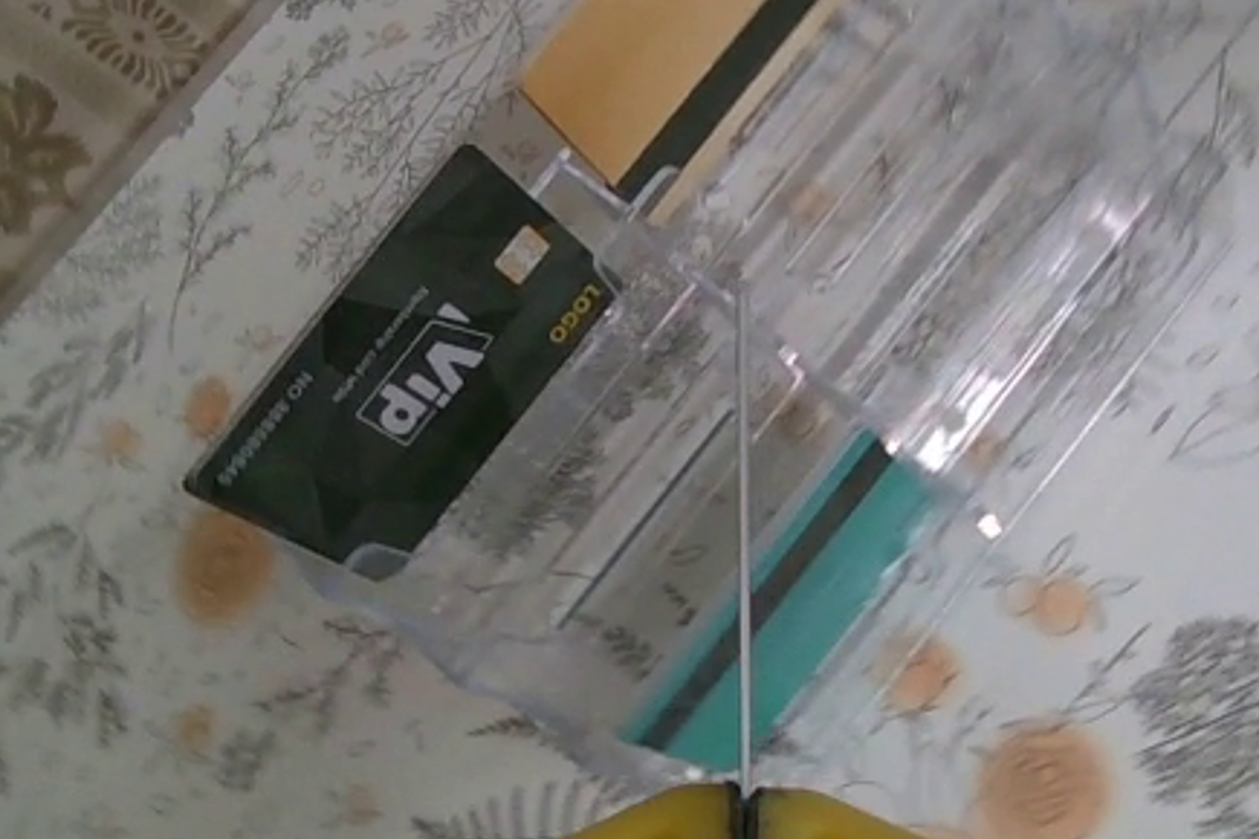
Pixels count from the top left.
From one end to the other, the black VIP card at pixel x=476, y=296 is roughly 8.6 cm.
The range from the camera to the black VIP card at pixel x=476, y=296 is 23.5 cm.
